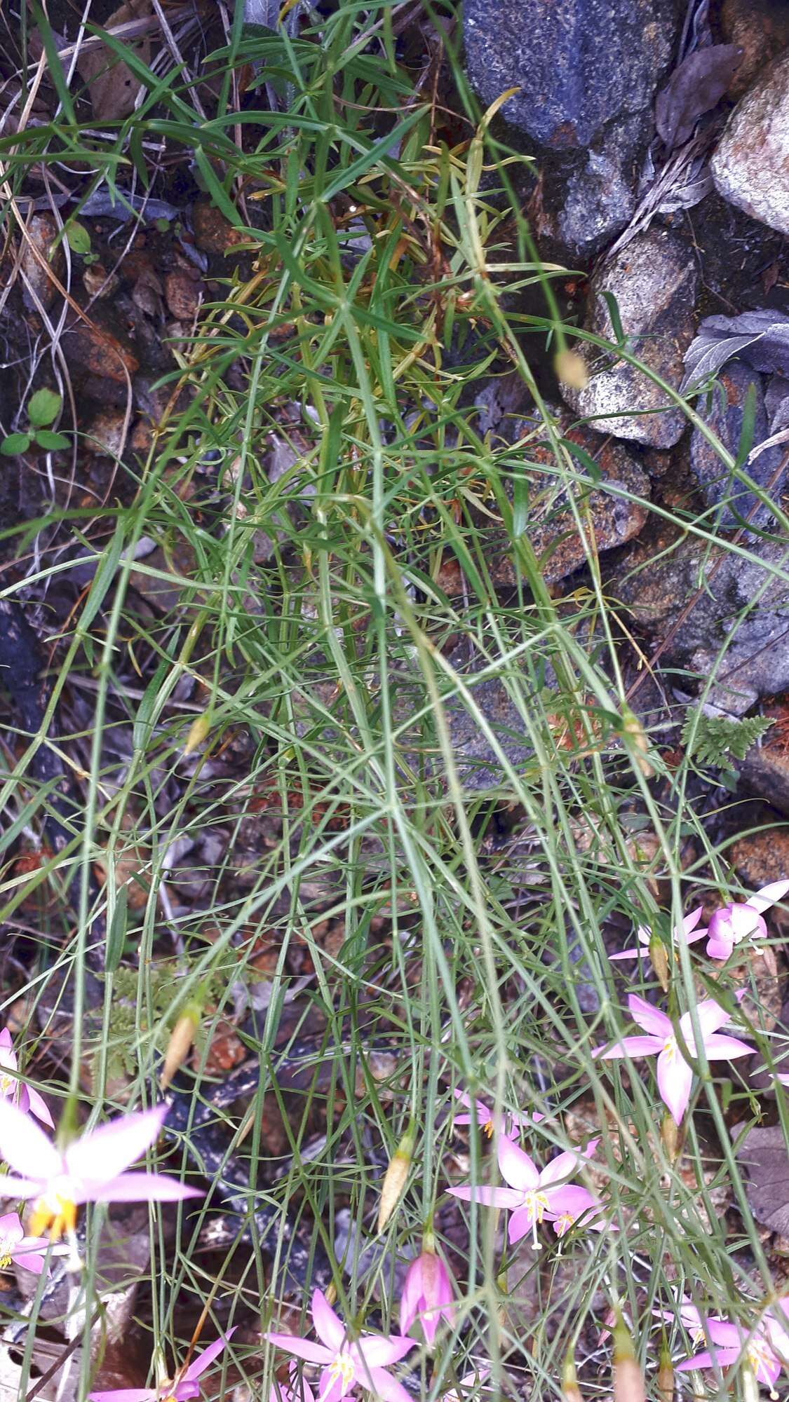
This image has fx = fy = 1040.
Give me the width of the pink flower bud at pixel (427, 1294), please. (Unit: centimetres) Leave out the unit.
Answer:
0.8
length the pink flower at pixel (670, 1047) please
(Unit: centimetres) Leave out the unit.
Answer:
3.0
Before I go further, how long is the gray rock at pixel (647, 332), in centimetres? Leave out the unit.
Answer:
5.4
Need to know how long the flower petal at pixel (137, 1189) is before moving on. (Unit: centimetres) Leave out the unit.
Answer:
1.7
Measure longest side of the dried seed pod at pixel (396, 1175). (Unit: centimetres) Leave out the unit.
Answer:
1.8
